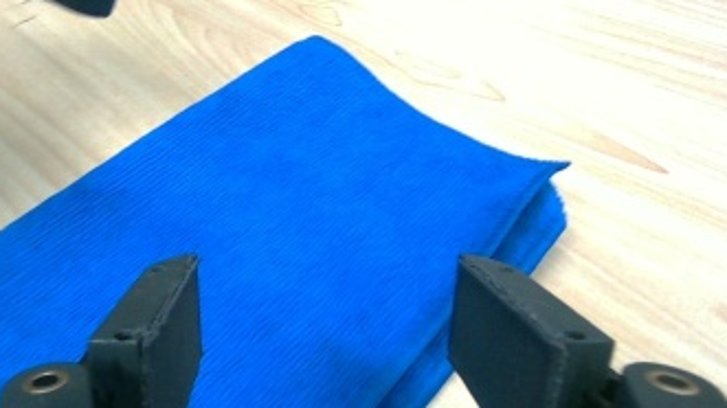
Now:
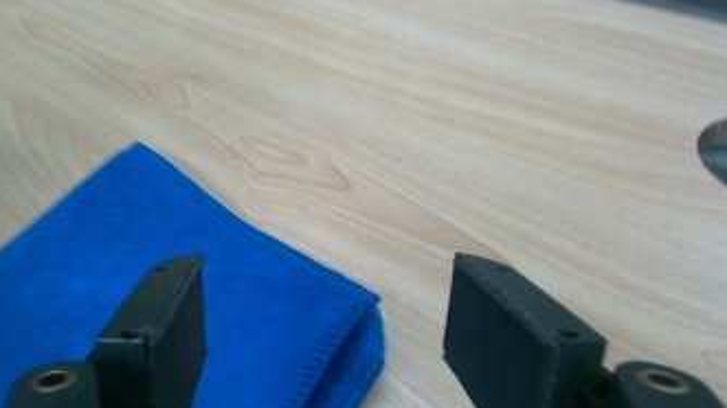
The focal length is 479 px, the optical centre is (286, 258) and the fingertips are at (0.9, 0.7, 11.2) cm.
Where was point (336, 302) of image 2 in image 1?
[515, 173]
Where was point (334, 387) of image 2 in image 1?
[522, 238]
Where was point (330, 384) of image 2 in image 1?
[518, 238]
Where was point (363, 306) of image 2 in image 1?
[544, 175]
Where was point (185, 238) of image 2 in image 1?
[361, 118]
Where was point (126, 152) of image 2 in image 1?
[305, 41]
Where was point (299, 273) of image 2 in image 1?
[474, 151]
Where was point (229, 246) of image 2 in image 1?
[403, 127]
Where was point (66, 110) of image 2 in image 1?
[224, 17]
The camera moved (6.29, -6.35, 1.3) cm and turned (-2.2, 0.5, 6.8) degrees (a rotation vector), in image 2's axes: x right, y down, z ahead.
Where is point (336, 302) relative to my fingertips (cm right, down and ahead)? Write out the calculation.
Match in image 1: (515, 173)
Lens distortion: small
With the camera's turn undone = (515, 173) rotated by (2.2, -0.5, -6.8) degrees = (499, 128)
Disparity in y = 128 - 302 = -174 px
Pixels from centre = 128 - 258 = -130 px
Depth = (focal length × move down - pixels from centre × move ahead) / disparity = (479 × (-6.35) - (-130) × 1.3) / (-174) = (-3041.65 - (-169)) / (-174) = -2872.65 / (-174) = 16.5 cm
Right of the camera = (x - centre x) × depth / focal length = (336 - 286) × 16.5 / 479 = 1.7 cm
Down from the camera = (y - centre y) × depth / focal length = (302 - 258) × 16.5 / 479 = 1.5 cm
Offset = (right, down, depth) - fingertips = (1.7, 1.5, 16.5) - (0.9, 0.7, 11.2) = (0.8, 0.8, 5.3) cm
Between the fingers? no
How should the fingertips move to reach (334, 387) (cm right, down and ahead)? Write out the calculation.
Match in image 1: (522, 238)
Lens distortion: small
With the camera's turn undone = (522, 238) rotated by (2.2, -0.5, -6.8) degrees = (513, 192)
Disparity in y = 192 - 387 = -195 px
Pixels from centre = 192 - 258 = -66 px
Depth = (focal length × move down - pixels from centre × move ahead) / disparity = (479 × (-6.35) - (-66) × 1.3) / (-195) = (-3041.65 - (-85.8)) / (-195) = -2955.85 / (-195) = 15.2 cm
Right of the camera = (x - centre x) × depth / focal length = (334 - 286) × 15.2 / 479 = 1.5 cm
Down from the camera = (y - centre y) × depth / focal length = (387 - 258) × 15.2 / 479 = 4.1 cm
Offset = (right, down, depth) - fingertips = (1.5, 4.1, 15.2) - (0.9, 0.7, 11.2) = (0.6, 3.4, 4.0) cm
Between the fingers? no
